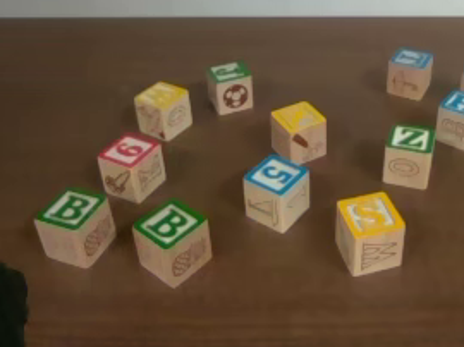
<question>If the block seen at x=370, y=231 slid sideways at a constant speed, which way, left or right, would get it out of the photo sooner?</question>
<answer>right</answer>
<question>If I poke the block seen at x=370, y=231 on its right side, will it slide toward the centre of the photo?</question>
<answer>yes</answer>
